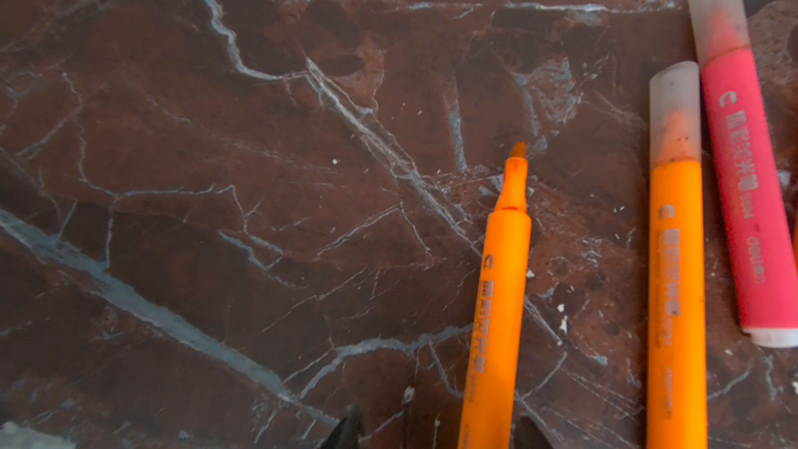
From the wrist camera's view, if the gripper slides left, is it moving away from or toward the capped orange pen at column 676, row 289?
away from
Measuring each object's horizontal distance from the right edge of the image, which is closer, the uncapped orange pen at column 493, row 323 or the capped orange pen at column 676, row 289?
the capped orange pen
